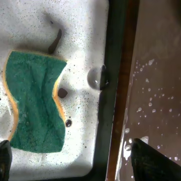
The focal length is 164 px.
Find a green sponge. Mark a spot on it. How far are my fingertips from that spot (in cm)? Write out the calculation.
Where the fingertips would meet: pixel (71, 148), depth ≈ 9.5 cm
Green sponge: pixel (34, 100), depth ≈ 18.2 cm
Forward = object depth - fingertip depth = 18.2 - 9.5 = 8.7 cm
Right of the fingertips ≈ -4.2 cm
Down from the fingertips ≈ -2.3 cm
Total distance = √(forward² + right² + down²) = √(8.7² + (-4.2)² + (-2.3)²) = 9.9 cm
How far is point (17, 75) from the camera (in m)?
0.171
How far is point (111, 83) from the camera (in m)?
0.211
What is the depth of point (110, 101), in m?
0.211
